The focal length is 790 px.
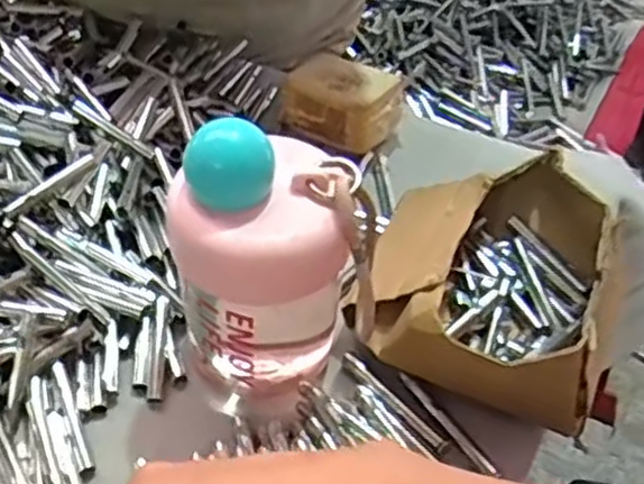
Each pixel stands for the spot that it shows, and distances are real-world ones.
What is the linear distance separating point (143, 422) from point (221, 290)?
11.0cm

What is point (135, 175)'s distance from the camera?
1.791 feet

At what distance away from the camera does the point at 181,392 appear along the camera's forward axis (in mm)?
448

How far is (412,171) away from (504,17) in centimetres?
52.5

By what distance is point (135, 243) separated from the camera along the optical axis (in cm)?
50.5

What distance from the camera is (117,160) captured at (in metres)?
0.56

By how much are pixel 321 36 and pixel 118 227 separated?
422 mm

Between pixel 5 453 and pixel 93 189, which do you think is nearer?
pixel 5 453

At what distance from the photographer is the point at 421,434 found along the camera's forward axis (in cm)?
43.7

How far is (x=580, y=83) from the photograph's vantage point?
1.11m

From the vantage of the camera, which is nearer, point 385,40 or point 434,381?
point 434,381

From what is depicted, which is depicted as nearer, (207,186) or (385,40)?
(207,186)

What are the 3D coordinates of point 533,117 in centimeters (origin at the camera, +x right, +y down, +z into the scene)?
(25.5, -14.9, 103.2)

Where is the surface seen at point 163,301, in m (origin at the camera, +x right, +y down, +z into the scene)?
(-0.097, 0.036, 0.472)

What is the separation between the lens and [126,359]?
1.500 ft

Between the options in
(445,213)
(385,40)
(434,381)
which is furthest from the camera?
(385,40)

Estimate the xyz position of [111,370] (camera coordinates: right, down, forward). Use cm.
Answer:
(-12.4, 7.5, 45.0)

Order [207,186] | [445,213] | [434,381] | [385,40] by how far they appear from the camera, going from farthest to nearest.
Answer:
[385,40]
[445,213]
[434,381]
[207,186]

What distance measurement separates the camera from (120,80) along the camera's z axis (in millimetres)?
608

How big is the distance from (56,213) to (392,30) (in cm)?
57.9

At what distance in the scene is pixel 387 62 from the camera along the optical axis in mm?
970

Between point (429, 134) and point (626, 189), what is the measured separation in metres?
0.15

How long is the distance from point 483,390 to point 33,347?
9.91 inches
